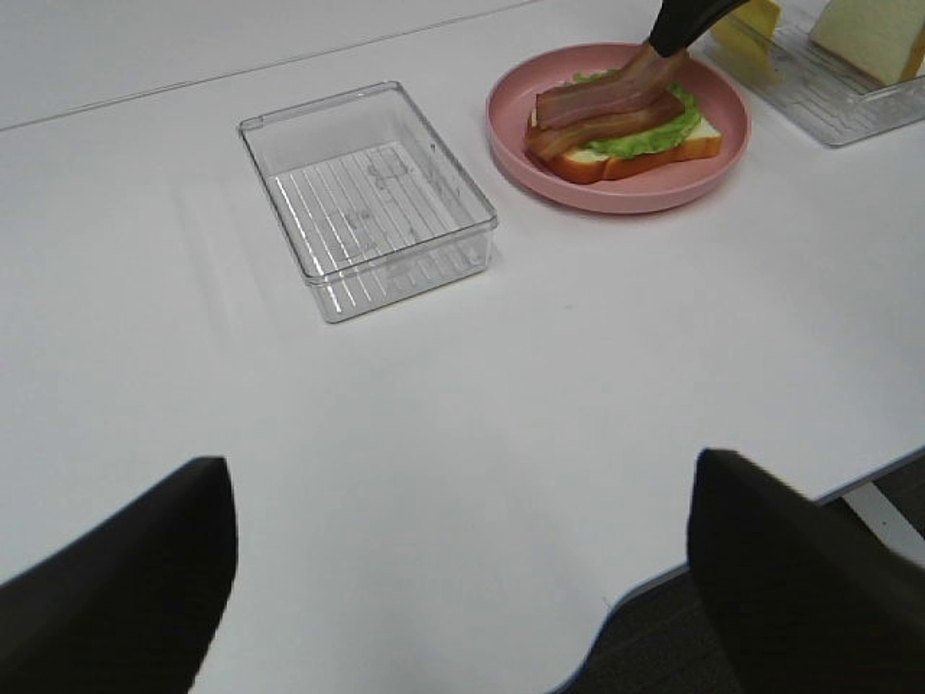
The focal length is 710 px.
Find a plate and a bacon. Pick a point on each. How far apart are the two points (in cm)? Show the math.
Plate: pixel (675, 184), depth ≈ 54.9 cm
Bacon: pixel (627, 90), depth ≈ 55.1 cm
Difference across the image ≈ 8.1 cm
Depth difference = 55.1 - 54.9 = 0.2 cm
Distance = sqrt(difference across the image^2 + depth difference^2) = sqrt(8.1^2 + 0.2^2) = 8.1 cm
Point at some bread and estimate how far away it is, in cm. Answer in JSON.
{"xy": [875, 35], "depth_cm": 62.1}
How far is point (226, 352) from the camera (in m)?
0.462
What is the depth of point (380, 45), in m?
0.713
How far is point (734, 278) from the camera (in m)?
0.493
